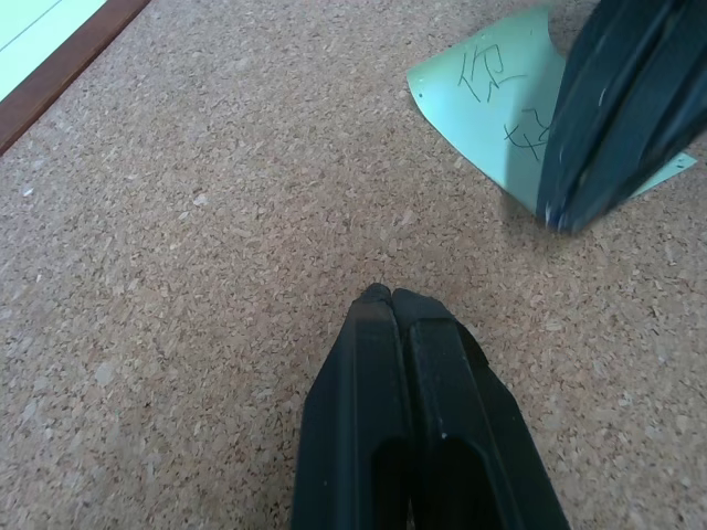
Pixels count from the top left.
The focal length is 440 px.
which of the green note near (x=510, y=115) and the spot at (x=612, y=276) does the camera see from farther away the green note near (x=510, y=115)
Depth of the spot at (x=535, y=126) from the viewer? 13.4 cm
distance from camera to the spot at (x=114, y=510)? 9.0 cm
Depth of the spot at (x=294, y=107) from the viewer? 14.8 cm
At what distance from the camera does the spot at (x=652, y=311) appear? 10.2 cm
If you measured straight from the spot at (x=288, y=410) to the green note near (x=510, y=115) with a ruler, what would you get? 11.1 cm
